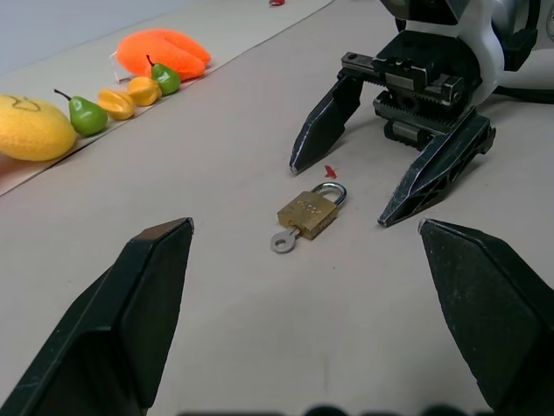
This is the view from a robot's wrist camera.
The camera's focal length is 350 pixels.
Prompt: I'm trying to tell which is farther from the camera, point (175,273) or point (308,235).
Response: point (308,235)

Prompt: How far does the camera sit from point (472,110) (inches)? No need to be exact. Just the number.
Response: 7

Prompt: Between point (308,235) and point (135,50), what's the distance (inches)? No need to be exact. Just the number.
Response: 14

